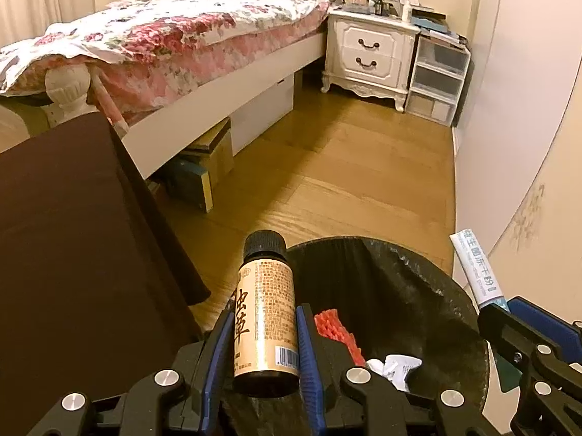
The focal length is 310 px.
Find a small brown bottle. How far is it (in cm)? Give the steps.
Position in the image: (265, 315)
Opposite edges: (233, 314), (295, 313)
Size in the image = √((295 - 233)² + (314 - 313)²) = 62 px
Real size ≈ 2.2 cm
Depth = focal length × real size / size in the image = 310 × 2.2 / 62 = 11.0 cm
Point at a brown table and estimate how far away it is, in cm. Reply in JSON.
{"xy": [56, 223], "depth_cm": 18.7}
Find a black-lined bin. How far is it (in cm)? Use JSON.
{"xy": [427, 307], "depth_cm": 29.1}
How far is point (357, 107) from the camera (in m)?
1.629
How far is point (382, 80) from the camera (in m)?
1.529
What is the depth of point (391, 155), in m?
1.290
